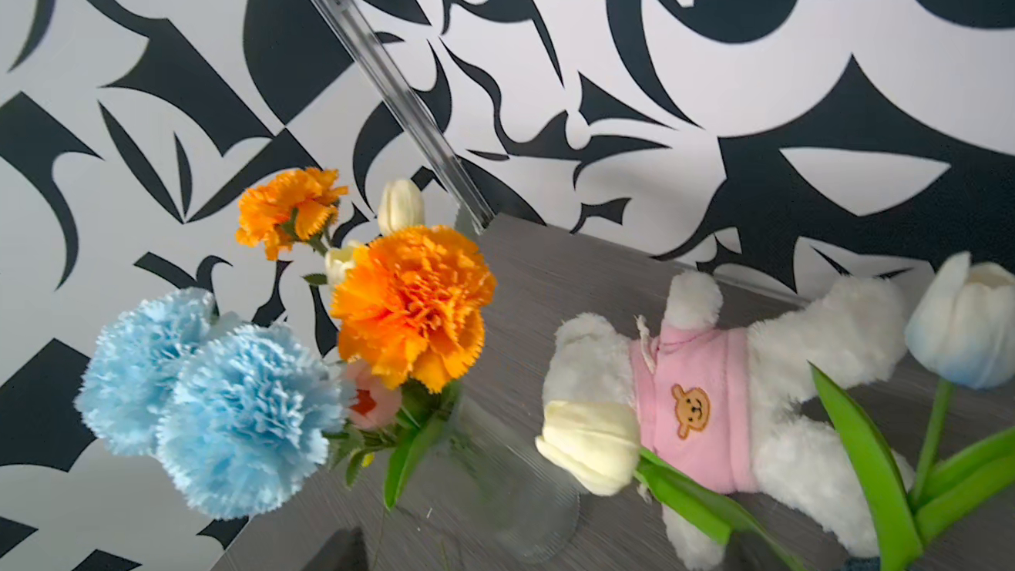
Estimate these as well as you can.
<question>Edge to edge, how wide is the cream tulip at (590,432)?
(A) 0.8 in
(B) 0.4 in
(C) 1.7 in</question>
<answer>C</answer>
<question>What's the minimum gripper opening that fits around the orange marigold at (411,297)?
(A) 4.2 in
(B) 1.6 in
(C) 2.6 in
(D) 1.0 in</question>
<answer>C</answer>
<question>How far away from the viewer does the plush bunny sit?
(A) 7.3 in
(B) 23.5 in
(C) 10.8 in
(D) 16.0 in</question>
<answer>D</answer>
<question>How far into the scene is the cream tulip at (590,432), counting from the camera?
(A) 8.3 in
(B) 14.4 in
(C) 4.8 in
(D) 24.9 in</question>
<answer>A</answer>
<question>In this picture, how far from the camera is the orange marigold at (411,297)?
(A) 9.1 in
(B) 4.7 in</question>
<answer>A</answer>
